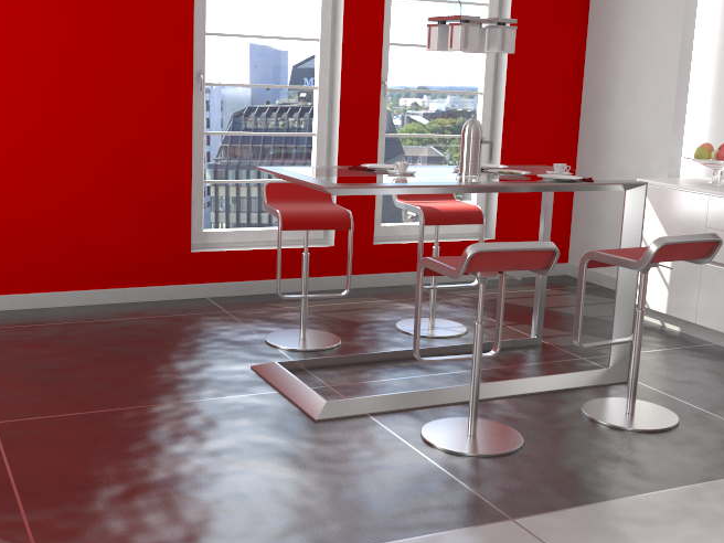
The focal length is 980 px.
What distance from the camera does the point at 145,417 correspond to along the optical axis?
410 cm

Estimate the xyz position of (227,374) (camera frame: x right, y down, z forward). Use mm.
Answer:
(-649, 498, 4727)

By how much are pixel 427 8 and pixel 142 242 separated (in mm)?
2534

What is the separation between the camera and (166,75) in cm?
589

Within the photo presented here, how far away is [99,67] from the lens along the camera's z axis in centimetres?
571

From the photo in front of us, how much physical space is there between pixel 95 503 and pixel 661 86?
4.83 metres

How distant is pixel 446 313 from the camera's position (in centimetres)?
614

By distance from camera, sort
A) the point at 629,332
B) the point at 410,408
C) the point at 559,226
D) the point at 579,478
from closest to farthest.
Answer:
the point at 579,478, the point at 410,408, the point at 629,332, the point at 559,226

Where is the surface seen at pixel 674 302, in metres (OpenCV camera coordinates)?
(1.88, 0.19, 5.92)

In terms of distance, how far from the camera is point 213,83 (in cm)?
615

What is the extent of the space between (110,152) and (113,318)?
39.4 inches

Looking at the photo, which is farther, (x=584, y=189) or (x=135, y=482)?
(x=584, y=189)

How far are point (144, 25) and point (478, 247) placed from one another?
3.09m

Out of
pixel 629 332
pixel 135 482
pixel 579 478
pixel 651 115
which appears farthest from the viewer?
pixel 651 115

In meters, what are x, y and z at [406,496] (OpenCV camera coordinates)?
(0.16, 0.79, 3.47)

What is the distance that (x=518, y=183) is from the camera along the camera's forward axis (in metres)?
4.38

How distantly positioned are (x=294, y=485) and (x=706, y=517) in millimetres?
1437

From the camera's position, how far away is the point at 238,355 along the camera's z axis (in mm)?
5044

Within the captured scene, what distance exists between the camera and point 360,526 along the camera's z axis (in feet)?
10.5

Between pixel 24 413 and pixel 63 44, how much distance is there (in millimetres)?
2448

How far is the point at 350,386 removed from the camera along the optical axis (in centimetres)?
463

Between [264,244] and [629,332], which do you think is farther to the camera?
[264,244]
